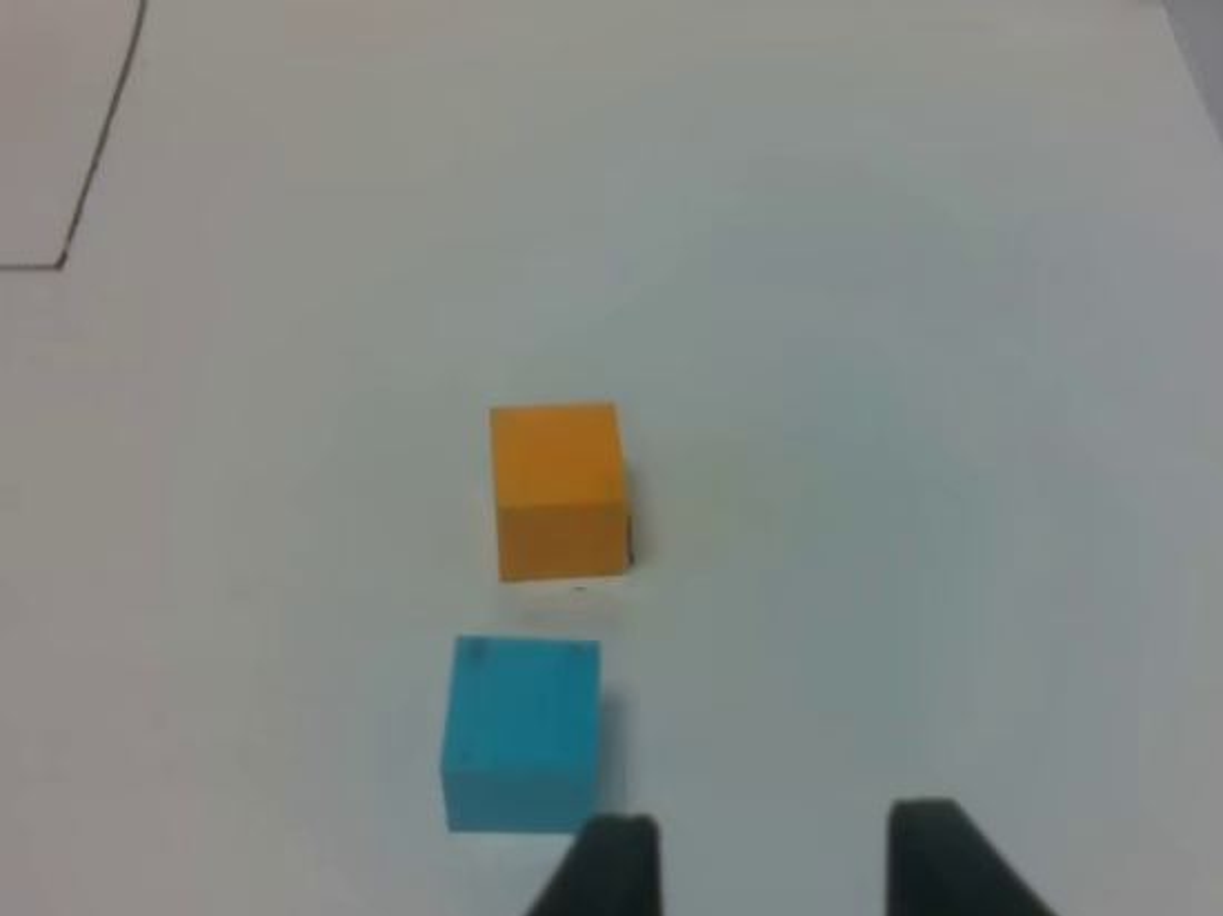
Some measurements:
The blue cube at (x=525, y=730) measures 4 cm across.
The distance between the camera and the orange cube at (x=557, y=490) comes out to 40 cm.
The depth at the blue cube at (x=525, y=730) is 36 cm.
